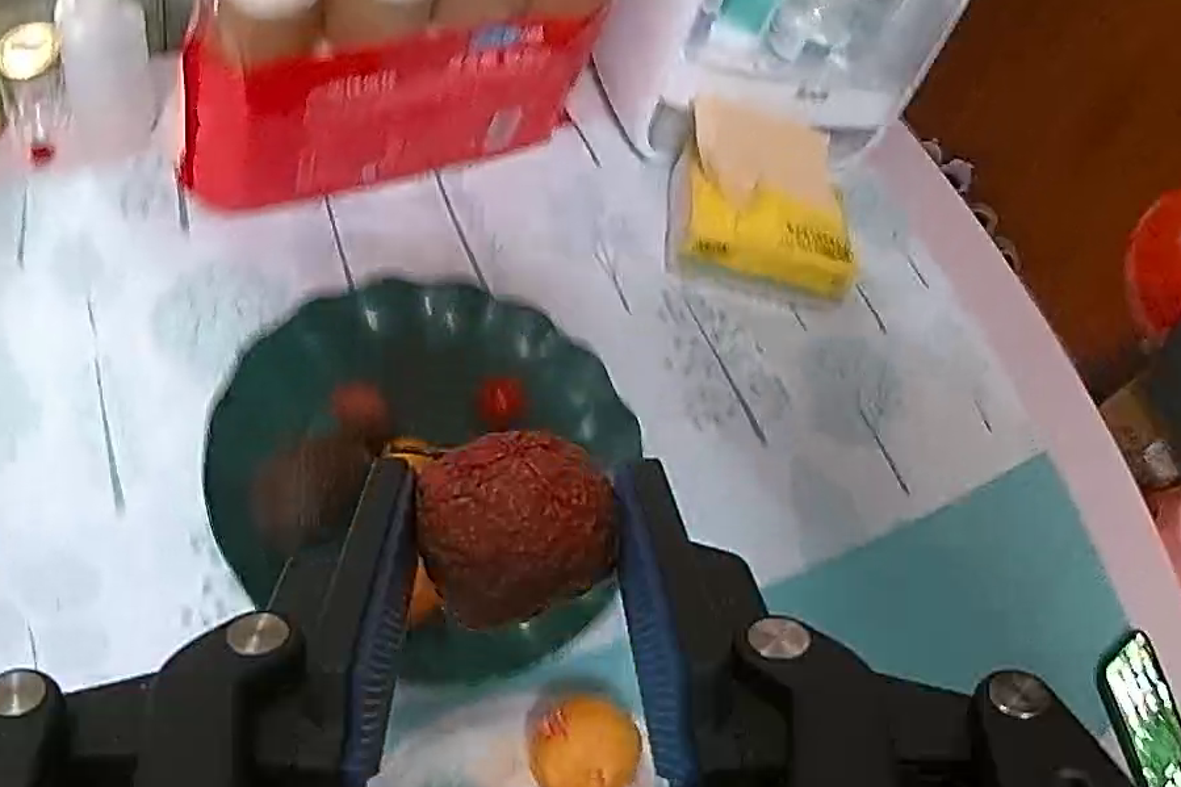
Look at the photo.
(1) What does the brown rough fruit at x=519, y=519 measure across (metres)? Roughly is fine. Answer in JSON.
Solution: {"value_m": 0.03}
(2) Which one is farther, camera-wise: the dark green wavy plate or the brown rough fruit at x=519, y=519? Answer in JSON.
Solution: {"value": "dark green wavy plate"}
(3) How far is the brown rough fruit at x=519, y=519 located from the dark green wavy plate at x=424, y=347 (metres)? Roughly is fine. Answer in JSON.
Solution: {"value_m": 0.38}
